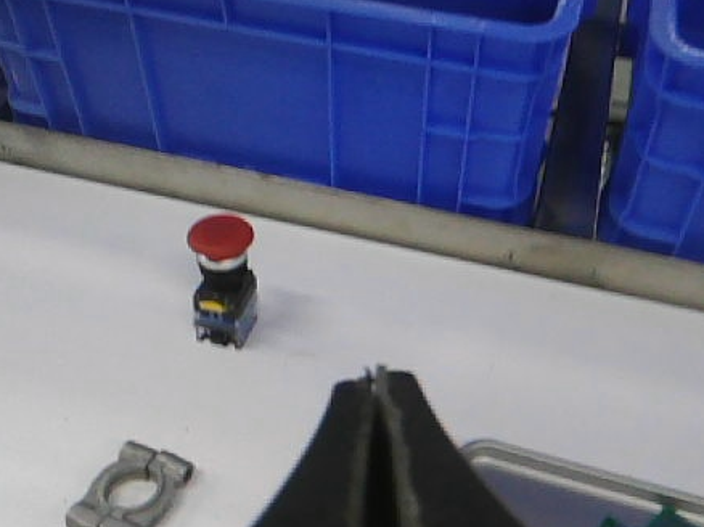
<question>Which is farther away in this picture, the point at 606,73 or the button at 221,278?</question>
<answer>The point at 606,73.</answer>
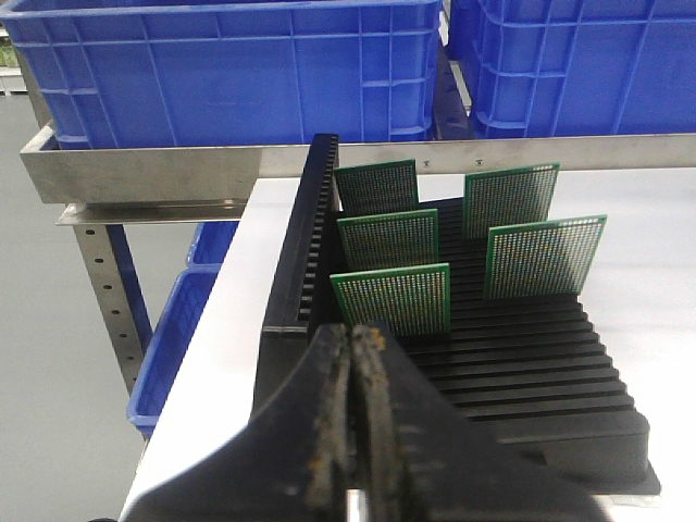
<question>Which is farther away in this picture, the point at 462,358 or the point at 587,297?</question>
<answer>The point at 587,297.</answer>
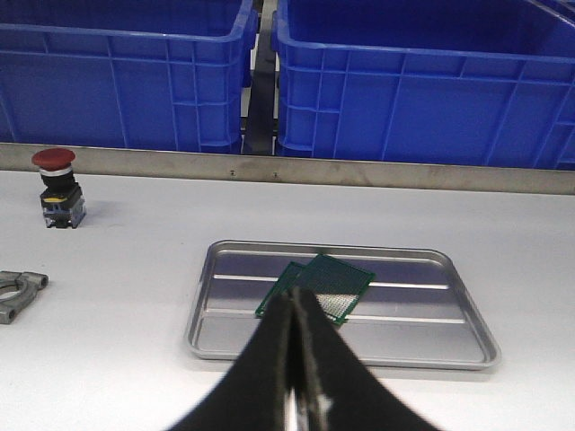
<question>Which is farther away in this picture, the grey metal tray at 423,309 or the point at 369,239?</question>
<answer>The point at 369,239.</answer>
